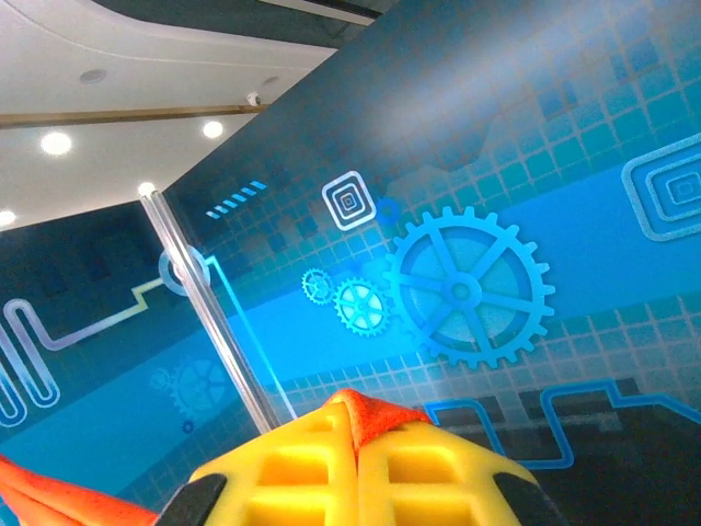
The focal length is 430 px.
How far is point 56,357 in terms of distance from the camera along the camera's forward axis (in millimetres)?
779

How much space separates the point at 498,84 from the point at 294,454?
0.622 m

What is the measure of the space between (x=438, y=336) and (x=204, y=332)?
1.886ft

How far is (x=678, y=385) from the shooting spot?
0.590 metres

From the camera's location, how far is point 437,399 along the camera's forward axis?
81.1 cm

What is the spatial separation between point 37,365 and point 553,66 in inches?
37.28

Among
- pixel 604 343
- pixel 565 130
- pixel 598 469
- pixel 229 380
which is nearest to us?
pixel 565 130

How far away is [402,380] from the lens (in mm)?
841

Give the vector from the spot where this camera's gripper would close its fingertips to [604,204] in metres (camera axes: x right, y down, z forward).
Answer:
(0.334, -0.119, 0.474)

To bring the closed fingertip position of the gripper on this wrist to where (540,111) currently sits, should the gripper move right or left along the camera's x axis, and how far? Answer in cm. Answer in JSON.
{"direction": "right", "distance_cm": 25.1}

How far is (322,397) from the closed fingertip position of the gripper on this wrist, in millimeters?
920

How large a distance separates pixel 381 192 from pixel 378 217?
4.5cm

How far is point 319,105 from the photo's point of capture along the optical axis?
733 millimetres

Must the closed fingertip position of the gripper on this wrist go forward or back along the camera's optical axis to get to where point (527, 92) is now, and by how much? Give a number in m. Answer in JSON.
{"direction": "forward", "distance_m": 0.477}

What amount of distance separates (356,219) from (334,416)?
700 mm

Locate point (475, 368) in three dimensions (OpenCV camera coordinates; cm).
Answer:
(21.6, 17.7, 74.8)

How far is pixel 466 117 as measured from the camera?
62.1 centimetres

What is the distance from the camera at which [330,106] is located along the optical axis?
72.5 cm

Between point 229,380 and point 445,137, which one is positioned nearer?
point 445,137

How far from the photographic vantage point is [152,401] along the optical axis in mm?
893

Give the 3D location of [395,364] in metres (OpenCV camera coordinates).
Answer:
(0.085, 0.189, 0.836)

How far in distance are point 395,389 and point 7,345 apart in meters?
0.699

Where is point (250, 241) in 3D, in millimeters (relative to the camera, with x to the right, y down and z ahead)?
(-219, -56, 923)

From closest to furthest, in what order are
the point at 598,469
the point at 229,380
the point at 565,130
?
the point at 565,130 → the point at 598,469 → the point at 229,380

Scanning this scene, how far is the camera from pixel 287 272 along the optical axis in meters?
0.899

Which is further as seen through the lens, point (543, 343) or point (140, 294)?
point (140, 294)
